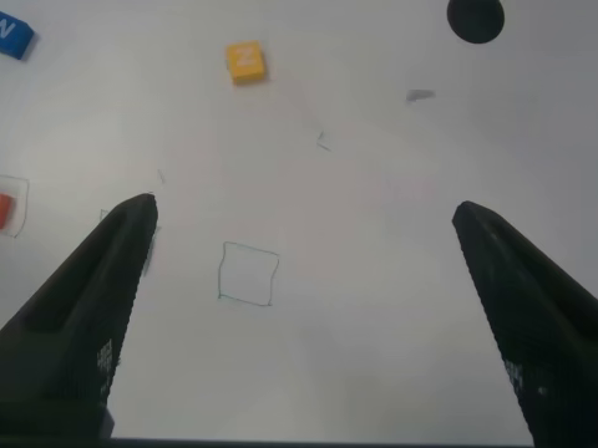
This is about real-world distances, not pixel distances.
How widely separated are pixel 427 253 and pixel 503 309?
0.29 m

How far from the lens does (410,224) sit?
38.1 cm

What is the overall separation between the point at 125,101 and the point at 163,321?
19.8cm

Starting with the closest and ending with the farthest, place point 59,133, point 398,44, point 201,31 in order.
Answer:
1. point 59,133
2. point 201,31
3. point 398,44

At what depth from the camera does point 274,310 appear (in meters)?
0.35

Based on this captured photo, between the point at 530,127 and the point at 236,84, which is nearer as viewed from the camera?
the point at 236,84

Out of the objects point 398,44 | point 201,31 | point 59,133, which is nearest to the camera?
point 59,133

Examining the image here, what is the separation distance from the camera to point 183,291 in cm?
34.5

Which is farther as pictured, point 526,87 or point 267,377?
point 526,87

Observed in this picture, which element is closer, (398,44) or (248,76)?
(248,76)

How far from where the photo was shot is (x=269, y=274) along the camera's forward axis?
0.36m

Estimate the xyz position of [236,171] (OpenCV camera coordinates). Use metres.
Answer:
(-0.057, -0.047, 0.361)

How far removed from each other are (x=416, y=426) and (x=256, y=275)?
197 millimetres

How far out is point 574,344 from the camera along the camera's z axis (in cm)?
7.7

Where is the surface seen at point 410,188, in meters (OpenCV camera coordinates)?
(0.103, -0.033, 0.384)

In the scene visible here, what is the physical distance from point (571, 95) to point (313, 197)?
28.1cm

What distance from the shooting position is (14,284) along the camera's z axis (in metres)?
0.32

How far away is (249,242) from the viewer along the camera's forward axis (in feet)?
1.17

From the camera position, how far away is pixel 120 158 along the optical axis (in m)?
0.35

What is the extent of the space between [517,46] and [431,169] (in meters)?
0.16

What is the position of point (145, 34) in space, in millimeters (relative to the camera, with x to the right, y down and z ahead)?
(-140, -173, 360)

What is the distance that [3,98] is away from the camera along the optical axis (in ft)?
1.10

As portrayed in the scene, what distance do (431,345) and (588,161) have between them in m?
0.24
